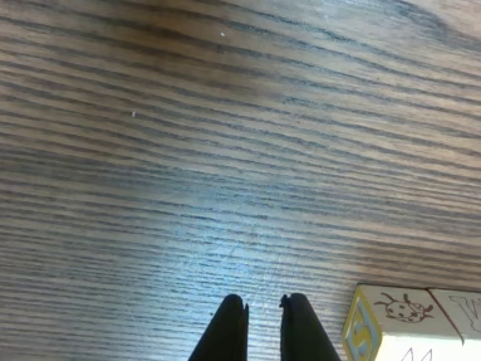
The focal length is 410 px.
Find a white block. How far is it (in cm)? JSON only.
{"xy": [401, 338], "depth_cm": 13.9}
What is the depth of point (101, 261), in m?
0.152
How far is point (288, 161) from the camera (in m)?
0.142
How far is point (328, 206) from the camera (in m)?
0.150
